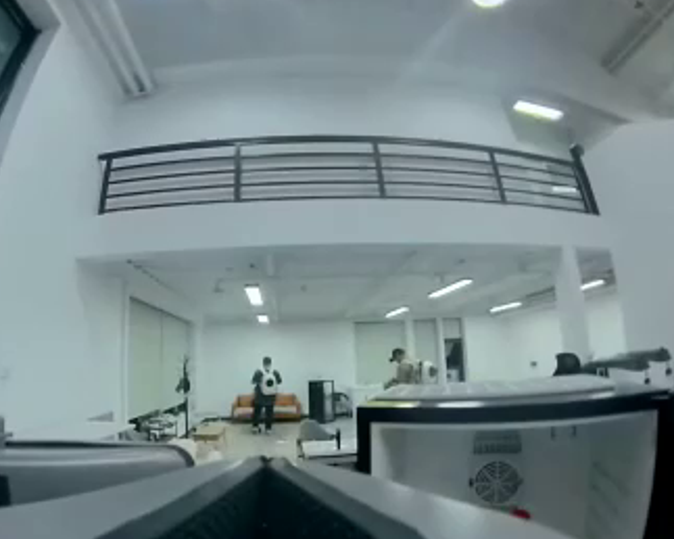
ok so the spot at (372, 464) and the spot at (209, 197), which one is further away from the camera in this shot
spot at (209, 197)
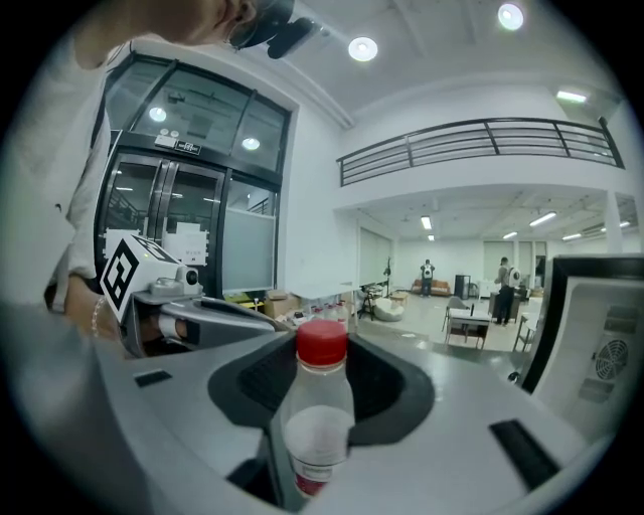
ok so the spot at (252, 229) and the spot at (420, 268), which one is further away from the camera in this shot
spot at (420, 268)
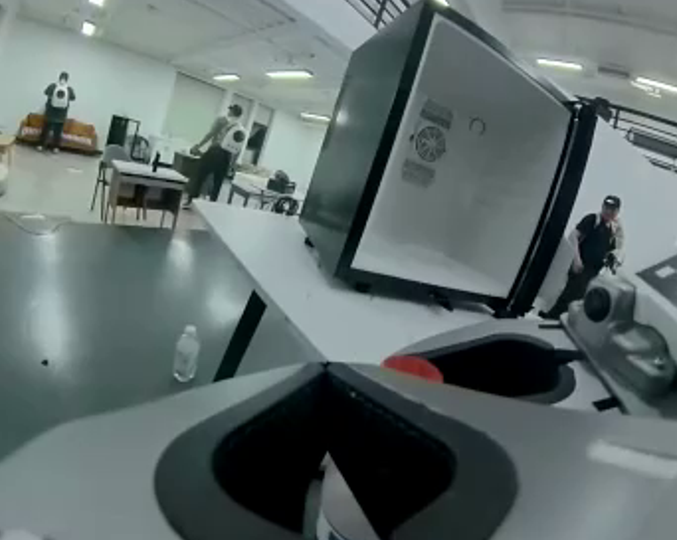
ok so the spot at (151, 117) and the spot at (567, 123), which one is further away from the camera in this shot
spot at (151, 117)
